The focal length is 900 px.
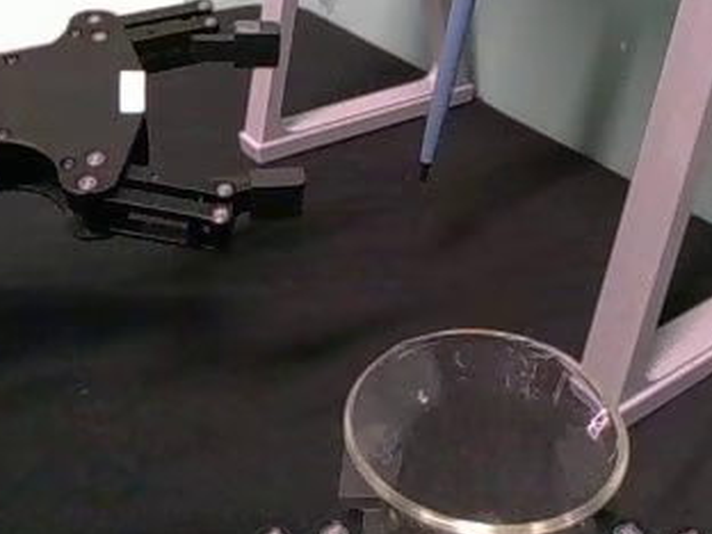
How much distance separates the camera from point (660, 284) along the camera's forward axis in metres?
0.32

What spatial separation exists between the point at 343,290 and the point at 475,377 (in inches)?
10.53

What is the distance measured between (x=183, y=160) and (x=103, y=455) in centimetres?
24.1

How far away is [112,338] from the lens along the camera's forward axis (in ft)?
1.34

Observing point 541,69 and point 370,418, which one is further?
point 541,69

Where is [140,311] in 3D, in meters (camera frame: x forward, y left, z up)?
(0.423, 0.097, -0.019)

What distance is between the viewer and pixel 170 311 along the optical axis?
422 millimetres

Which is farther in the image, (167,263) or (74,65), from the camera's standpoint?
(167,263)

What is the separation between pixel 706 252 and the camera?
44.5 centimetres

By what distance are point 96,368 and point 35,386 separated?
2.4cm

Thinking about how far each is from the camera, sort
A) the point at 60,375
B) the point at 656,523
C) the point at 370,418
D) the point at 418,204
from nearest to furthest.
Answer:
the point at 370,418, the point at 656,523, the point at 60,375, the point at 418,204

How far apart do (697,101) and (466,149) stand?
10.50 inches

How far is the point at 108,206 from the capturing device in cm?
29.3

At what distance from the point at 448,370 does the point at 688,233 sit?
339 mm

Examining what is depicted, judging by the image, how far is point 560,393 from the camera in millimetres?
159

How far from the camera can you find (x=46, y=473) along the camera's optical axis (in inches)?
13.53

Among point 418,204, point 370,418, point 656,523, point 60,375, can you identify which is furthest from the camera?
point 418,204

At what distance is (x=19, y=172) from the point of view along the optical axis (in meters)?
0.30

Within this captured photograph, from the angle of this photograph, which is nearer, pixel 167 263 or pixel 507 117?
pixel 167 263

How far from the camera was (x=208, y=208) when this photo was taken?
29.3 cm

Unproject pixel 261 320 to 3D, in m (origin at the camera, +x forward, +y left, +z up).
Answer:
(0.414, 0.042, -0.023)

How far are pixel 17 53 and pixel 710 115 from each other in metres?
0.24

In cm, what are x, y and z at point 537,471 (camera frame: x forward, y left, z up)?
(16.3, -3.3, -3.6)
